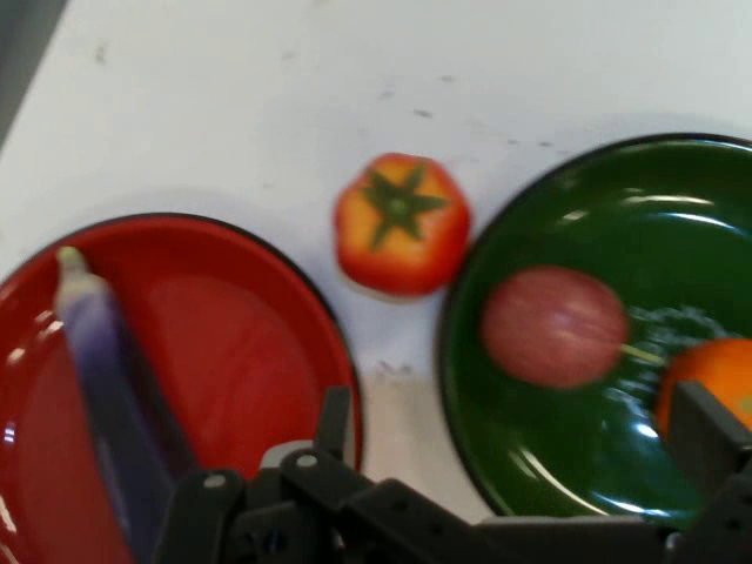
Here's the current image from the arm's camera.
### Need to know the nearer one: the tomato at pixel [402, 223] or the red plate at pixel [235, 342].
The tomato.

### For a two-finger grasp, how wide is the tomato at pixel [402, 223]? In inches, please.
2.7 in.

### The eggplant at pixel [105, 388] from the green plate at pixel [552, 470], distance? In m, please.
0.236 m.

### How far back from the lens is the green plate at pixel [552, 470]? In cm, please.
36.4 cm.

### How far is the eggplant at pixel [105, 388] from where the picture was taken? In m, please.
0.377 m.

